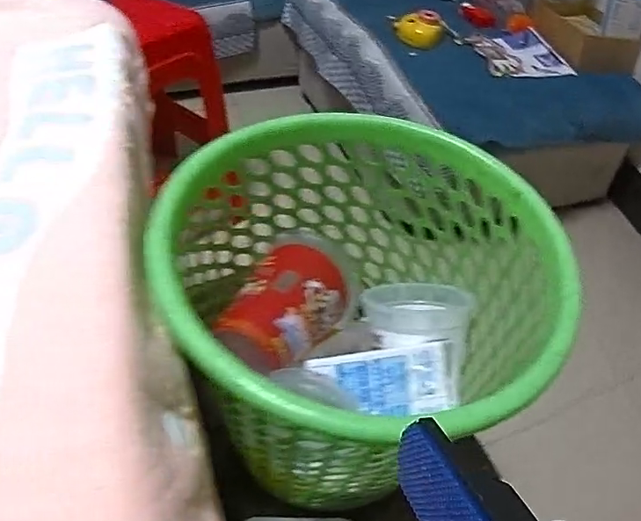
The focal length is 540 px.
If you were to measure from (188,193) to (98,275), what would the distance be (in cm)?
11.0

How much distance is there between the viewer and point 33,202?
276 mm

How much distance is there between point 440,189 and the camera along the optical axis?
1.407 feet

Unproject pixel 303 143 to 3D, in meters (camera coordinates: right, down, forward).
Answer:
(-0.011, -0.090, 0.412)

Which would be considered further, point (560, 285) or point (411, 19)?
point (411, 19)

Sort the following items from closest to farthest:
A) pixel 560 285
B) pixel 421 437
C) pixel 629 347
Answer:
pixel 421 437 < pixel 560 285 < pixel 629 347

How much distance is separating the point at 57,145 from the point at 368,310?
0.257 metres

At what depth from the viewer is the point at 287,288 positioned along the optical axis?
1.259 ft

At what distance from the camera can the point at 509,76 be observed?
113.1 cm

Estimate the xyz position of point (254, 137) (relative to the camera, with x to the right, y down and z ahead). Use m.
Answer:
(-0.046, -0.090, 0.387)

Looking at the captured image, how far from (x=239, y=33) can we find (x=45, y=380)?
1.444 m

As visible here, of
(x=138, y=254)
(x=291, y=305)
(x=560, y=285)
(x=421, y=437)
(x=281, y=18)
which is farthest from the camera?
(x=281, y=18)

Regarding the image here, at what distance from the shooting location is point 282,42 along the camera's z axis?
1551mm

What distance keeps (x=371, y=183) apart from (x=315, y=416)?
0.251 m

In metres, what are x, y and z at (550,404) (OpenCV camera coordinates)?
(0.473, 0.275, 0.989)

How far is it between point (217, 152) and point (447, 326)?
21.2 cm

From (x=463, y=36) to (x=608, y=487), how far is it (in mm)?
1055

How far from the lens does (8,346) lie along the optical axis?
0.210 meters

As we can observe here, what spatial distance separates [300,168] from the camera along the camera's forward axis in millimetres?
425

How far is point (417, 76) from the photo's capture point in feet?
3.586

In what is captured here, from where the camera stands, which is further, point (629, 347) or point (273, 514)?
point (629, 347)

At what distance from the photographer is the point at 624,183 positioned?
1.401 m

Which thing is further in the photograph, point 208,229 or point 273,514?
point 273,514
